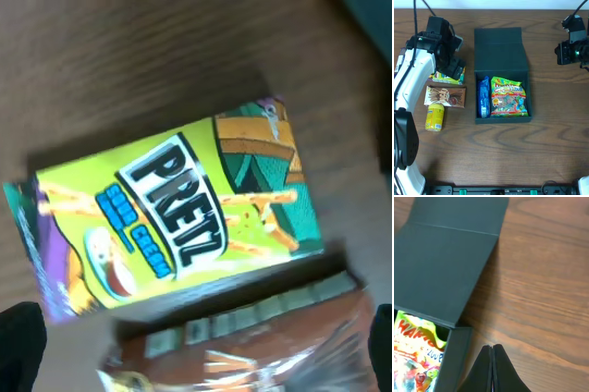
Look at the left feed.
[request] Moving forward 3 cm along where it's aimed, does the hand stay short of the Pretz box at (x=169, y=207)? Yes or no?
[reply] Yes.
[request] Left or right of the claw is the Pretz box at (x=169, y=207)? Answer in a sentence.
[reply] Compared with the jaws, the Pretz box at (x=169, y=207) is off to the left.
